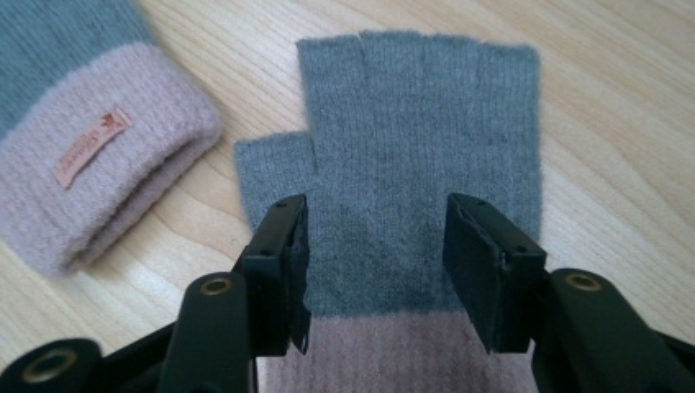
[request] distance camera the surface at (171, 256)
1: 74 millimetres
2: 130 millimetres
[reply] 2
[request] what depth is the surface at (663, 261) at
1: 192 millimetres
2: 297 millimetres
3: 124 millimetres
[reply] 3
[request] how far away is the surface at (136, 28) from the surface at (525, 172)
1: 161 millimetres
2: 770 millimetres
3: 352 millimetres
4: 73 millimetres
[reply] 1
